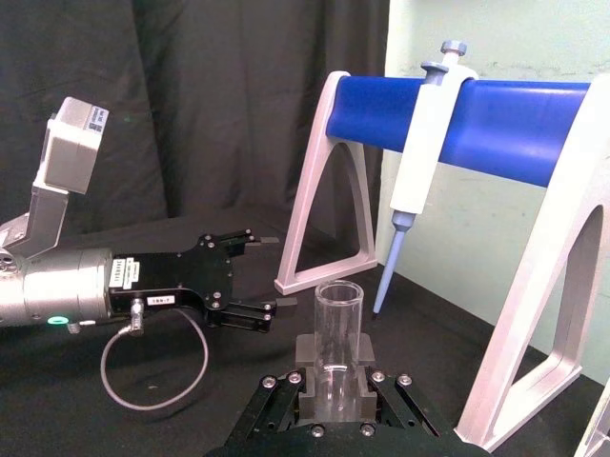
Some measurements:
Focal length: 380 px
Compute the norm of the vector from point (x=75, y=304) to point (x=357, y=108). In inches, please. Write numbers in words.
thirteen inches

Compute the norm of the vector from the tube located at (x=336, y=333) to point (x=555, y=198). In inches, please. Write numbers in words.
seven inches

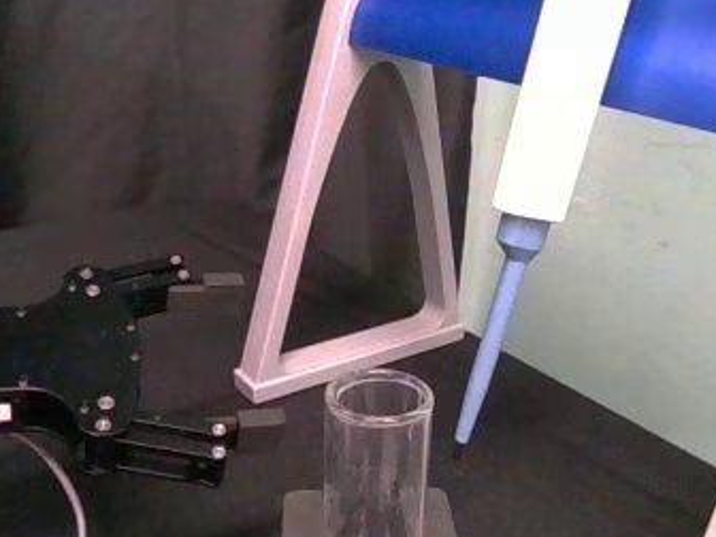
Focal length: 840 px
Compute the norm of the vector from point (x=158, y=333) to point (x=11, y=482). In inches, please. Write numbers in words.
seven inches

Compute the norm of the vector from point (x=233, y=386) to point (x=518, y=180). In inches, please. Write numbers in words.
ten inches

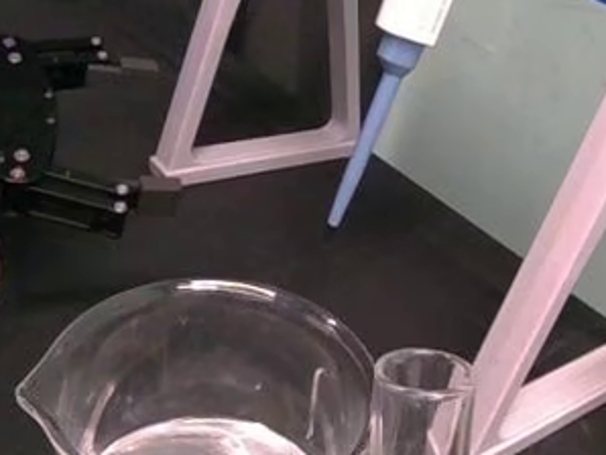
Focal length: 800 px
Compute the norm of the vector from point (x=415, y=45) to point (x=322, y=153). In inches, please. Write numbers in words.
ten inches

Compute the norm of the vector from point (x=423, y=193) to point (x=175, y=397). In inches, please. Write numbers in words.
fourteen inches

